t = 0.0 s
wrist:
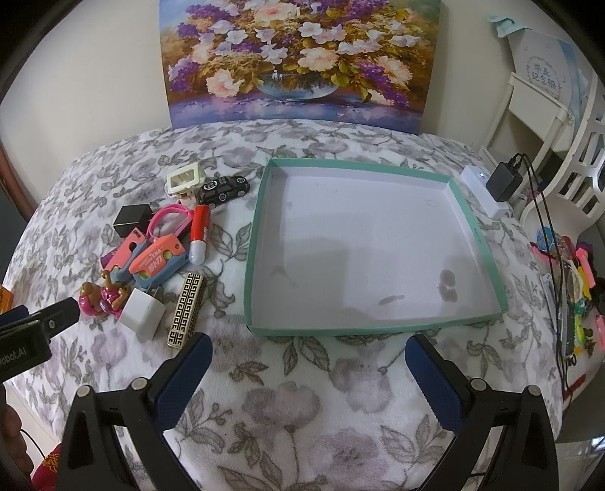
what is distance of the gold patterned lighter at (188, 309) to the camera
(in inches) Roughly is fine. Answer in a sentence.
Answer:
Measured from the camera, the gold patterned lighter at (188, 309) is 8 in away.
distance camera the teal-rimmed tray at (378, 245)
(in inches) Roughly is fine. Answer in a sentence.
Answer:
Measured from the camera, the teal-rimmed tray at (378, 245) is 10 in away.
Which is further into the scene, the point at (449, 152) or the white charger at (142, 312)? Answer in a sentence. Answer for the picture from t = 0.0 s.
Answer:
As for the point at (449, 152) and the white charger at (142, 312), the farther away is the point at (449, 152).
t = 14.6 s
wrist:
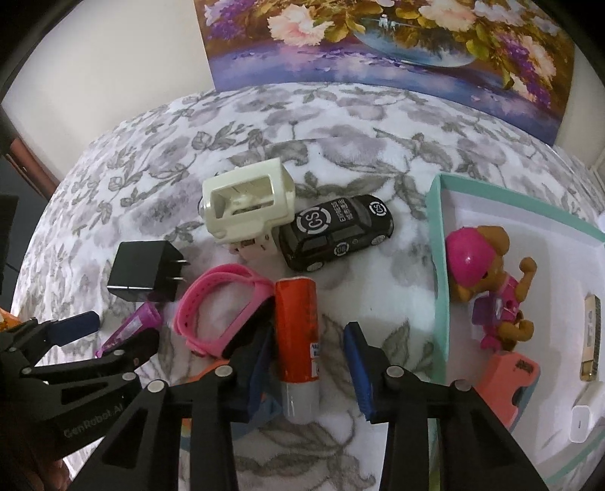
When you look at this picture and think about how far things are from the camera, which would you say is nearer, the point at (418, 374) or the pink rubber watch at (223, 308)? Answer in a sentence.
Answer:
Between the point at (418, 374) and the pink rubber watch at (223, 308), the one closer to the camera is the point at (418, 374).
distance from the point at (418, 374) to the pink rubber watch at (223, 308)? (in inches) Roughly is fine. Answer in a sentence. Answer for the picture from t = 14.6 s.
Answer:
The point at (418, 374) and the pink rubber watch at (223, 308) are 5 in apart.
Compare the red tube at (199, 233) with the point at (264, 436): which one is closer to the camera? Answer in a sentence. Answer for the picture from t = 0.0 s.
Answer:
For the red tube at (199, 233) versus the point at (264, 436), closer to the camera is the point at (264, 436).
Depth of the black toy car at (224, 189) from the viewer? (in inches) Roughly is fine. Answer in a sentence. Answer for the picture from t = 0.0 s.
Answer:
The z-distance from the camera to the black toy car at (224, 189) is 11 in.
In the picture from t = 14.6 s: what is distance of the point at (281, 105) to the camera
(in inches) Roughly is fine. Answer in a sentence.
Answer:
In camera coordinates, the point at (281, 105) has a depth of 9 in.
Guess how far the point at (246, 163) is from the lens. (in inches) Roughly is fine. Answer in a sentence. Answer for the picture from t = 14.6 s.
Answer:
In camera coordinates, the point at (246, 163) has a depth of 7 in.
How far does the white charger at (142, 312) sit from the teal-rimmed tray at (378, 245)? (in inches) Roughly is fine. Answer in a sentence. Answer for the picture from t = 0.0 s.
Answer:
Measured point to point, the teal-rimmed tray at (378, 245) and the white charger at (142, 312) are 11 in apart.
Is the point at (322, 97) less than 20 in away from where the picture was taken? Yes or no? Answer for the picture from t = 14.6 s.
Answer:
yes
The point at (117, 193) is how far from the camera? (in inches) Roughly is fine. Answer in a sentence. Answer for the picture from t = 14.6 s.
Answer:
Measured from the camera, the point at (117, 193) is 8 in away.
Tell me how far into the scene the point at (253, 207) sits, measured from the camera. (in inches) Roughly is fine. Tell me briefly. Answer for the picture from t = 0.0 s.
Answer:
The depth of the point at (253, 207) is 12 in.
